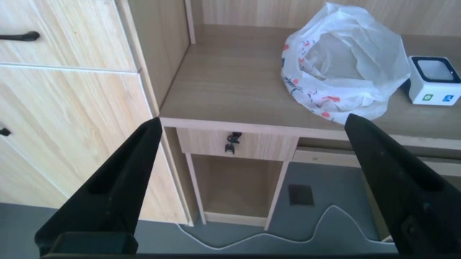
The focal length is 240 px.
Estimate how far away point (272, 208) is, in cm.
84.9
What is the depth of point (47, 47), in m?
0.41
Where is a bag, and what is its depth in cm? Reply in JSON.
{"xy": [346, 57], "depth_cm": 64.2}
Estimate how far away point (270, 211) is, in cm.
85.8
